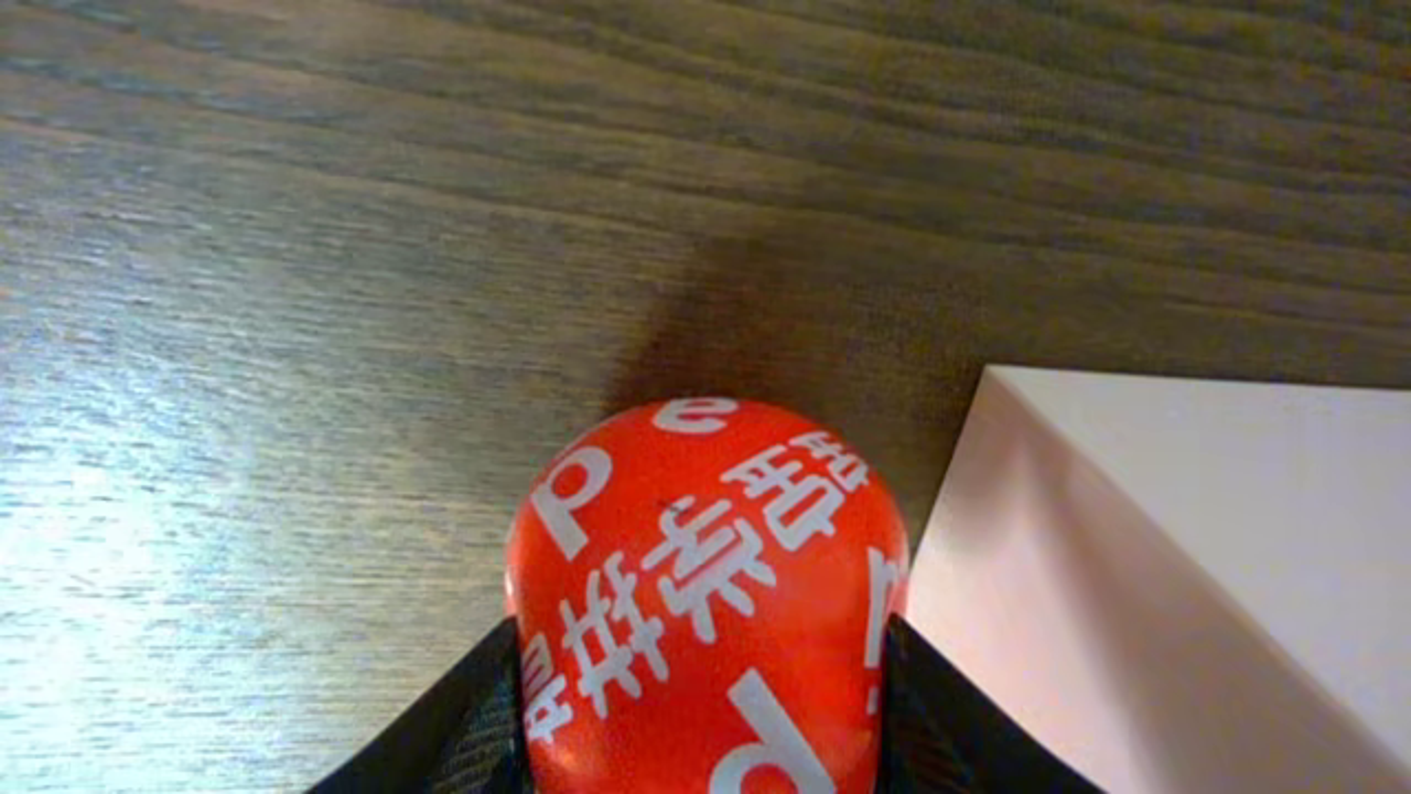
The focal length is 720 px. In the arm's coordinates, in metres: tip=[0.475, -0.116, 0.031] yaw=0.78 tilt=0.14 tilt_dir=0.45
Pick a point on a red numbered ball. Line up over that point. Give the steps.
Red numbered ball: pixel (708, 574)
Where the gripper would land: (675, 484)
Error right in the image ≈ 0.000 m
Error up in the image ≈ 0.025 m, after correcting for the viewing angle (in raw pixels, the point is below the landing spot)
Image right, in the arm's axes = (cos(yaw), sin(yaw)) = (cos(0.78), sin(0.78)) = (0.711, 0.703)
Image up, in the arm's axes = (-sin(yaw), cos(yaw)) = (-0.703, 0.711)
Move = error right × image right + error up × image up = 0.000 × (0.711, 0.703) + 0.025 × (-0.703, 0.711) = (-0.018, 0.018) m
New position = tip + move = (0.475, -0.116) + (-0.018, 0.018) = (0.457, -0.098) m
Distance to move = √((-0.018)² + 0.018²) = 0.025 m
Lined up already (within 0.02 m)? 0.025 ≥ 0.02, so no
